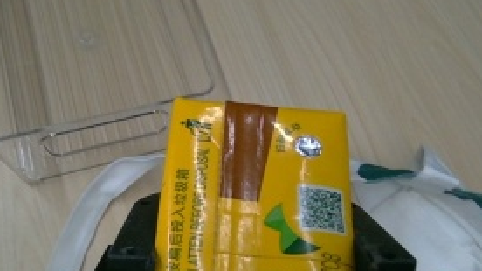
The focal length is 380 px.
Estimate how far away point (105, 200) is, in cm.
29.2
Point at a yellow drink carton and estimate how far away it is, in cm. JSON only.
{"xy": [255, 247], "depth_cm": 7.8}
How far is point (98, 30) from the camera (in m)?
0.353
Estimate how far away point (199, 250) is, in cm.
7.8
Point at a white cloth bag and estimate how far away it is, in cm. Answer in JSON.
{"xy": [467, 247], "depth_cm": 26.6}
